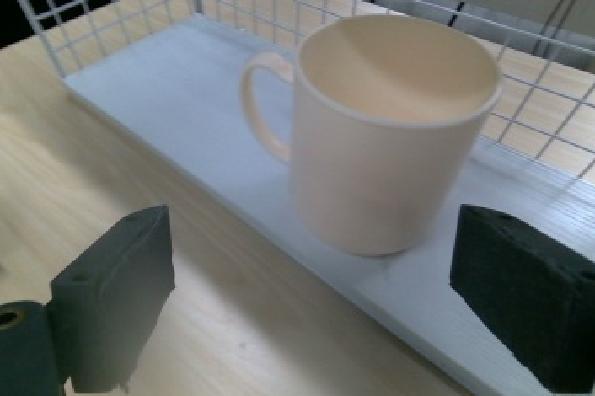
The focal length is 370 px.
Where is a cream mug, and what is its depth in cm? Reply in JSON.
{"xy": [395, 78], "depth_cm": 18.2}
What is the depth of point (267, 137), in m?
0.20
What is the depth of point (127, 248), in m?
0.07
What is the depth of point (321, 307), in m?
0.19
